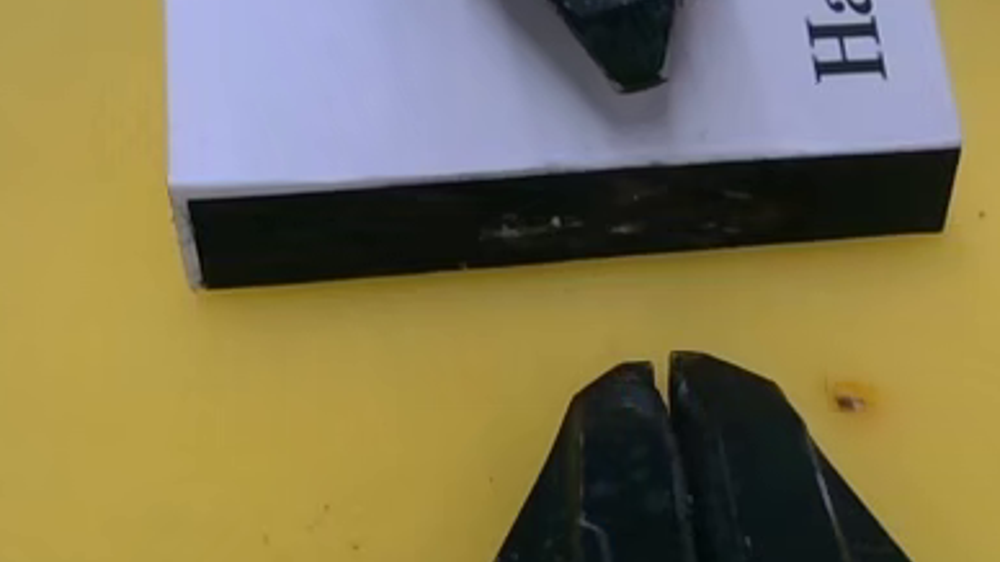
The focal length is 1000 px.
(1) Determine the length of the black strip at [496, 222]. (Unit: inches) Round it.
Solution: 3
